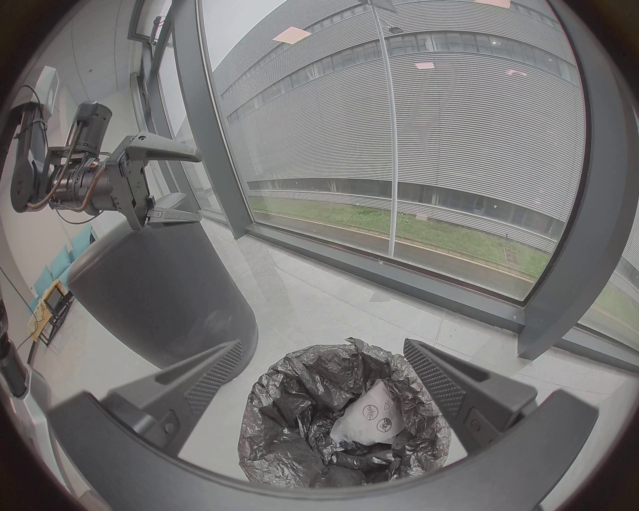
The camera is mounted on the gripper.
Which of the spot at pixel (346,184) and the spot at pixel (304,272) is at the greater distance from the camera? -> the spot at pixel (304,272)
Give me the depth of the spot at pixel (404,299). Measure in centimetres. A rough figure will do. -> 51 centimeters
Could you estimate how far the spot at pixel (276,312) is from the camera? Measure in centimetres. A rough figure will do. -> 57 centimeters
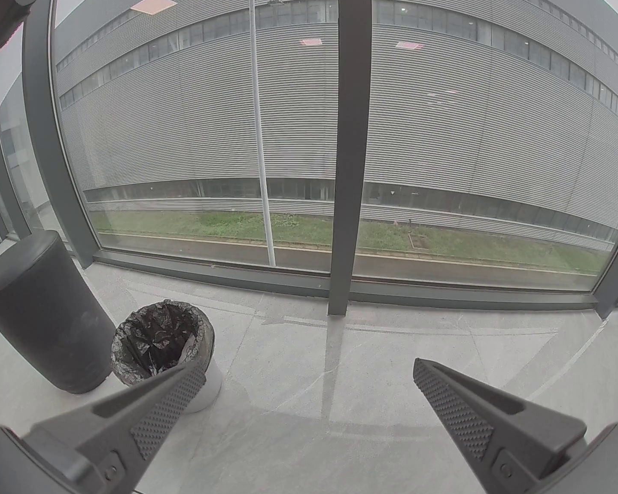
Which of the spot at pixel (203,150) and the spot at pixel (437,125) is at the greater distance from the camera? -> the spot at pixel (203,150)
Give me the depth of the spot at pixel (179,121). Measure in centimetres. A rough figure will do. -> 64 centimeters
Could you estimate how far the spot at pixel (333,409) is from the camera? Measure in centimetres. A rough figure will do. -> 50 centimeters
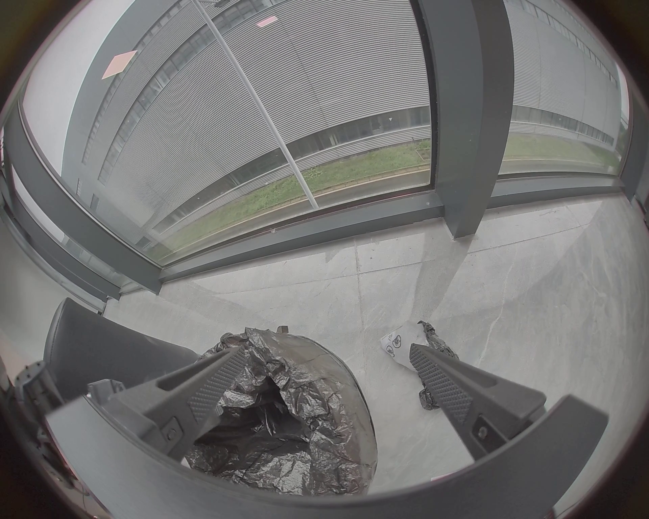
Which of the spot at pixel (190,228) and the spot at pixel (265,190) is at the greater distance from the camera? -> the spot at pixel (190,228)
Give me the depth of the spot at pixel (193,196). Measure in centimetres. A rough figure will do. -> 47 centimeters
Could you estimate how far the spot at pixel (240,167) is from the camera? Measure in centimetres. A rough figure will do. -> 40 centimeters
